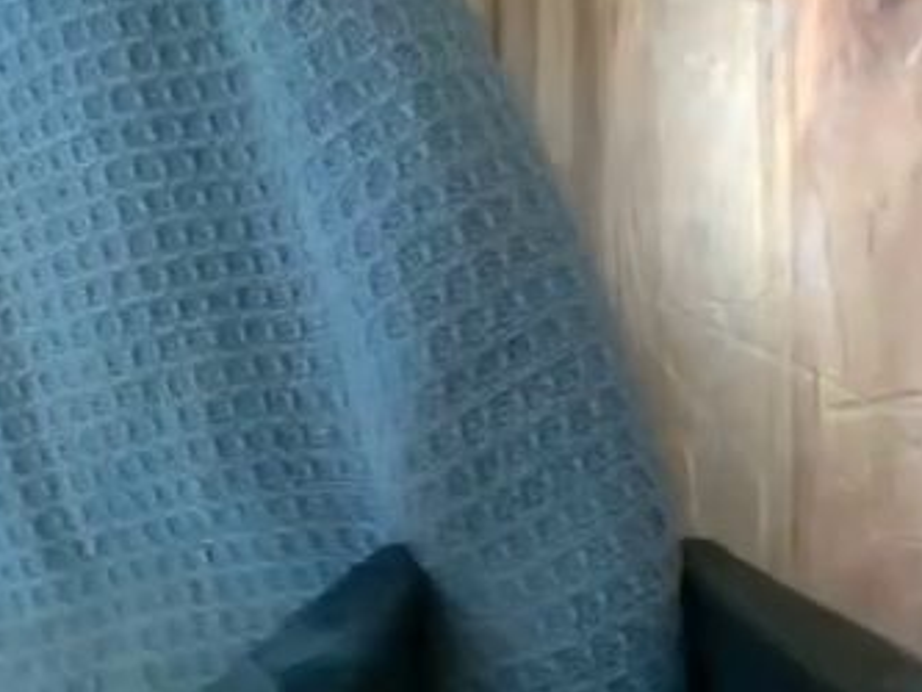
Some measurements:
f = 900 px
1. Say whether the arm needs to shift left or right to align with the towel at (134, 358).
Left
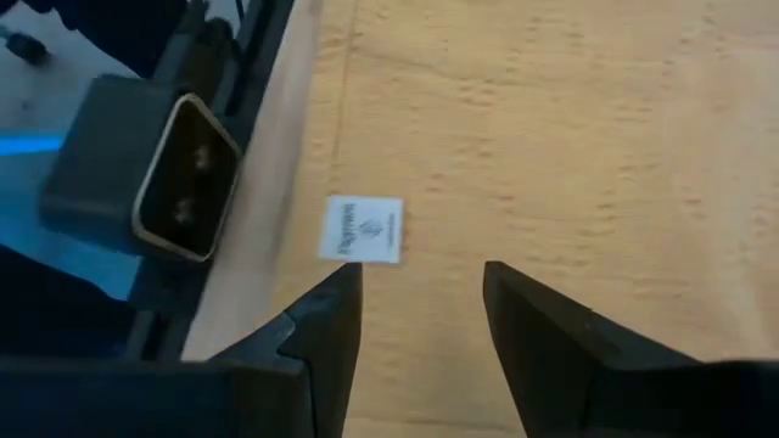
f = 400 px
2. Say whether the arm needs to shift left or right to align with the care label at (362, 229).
Left
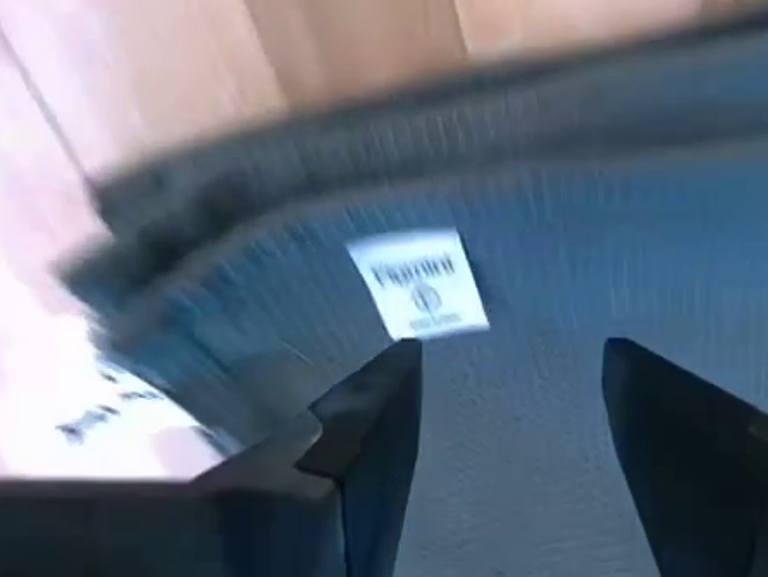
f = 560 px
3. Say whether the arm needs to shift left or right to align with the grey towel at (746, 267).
Right
